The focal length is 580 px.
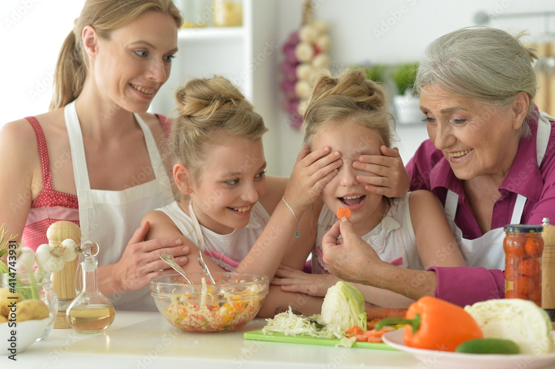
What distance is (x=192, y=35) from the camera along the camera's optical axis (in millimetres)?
3410

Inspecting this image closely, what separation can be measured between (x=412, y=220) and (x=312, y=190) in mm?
338

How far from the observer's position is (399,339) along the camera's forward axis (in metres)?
1.01

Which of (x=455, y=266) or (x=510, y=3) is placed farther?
(x=510, y=3)

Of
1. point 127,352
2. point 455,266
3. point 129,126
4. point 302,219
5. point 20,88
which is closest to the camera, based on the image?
point 127,352

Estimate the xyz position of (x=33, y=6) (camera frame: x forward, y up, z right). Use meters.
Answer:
(3.22, 0.99, -1.36)

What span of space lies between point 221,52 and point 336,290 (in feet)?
8.42

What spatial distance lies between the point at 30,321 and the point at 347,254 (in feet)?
2.17

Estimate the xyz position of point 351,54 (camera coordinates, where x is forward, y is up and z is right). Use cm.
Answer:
(357, 80, 45)

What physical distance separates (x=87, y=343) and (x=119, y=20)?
1.08 meters

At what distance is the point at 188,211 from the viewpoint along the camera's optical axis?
1.77 metres

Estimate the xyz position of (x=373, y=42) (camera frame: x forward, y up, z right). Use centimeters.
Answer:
(353, 86, 58)

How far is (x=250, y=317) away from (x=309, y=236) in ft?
1.77

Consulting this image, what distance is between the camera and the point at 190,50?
354 centimetres

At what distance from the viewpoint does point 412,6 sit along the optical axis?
3439mm

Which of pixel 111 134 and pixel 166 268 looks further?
pixel 111 134

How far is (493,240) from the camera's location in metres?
1.59

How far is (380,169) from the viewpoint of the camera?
1.55 metres

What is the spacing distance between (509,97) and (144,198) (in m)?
1.16

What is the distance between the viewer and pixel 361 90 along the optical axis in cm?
171

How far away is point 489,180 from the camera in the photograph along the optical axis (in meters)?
1.67

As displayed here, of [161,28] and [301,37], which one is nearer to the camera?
[161,28]

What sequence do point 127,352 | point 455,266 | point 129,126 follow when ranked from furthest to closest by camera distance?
1. point 129,126
2. point 455,266
3. point 127,352
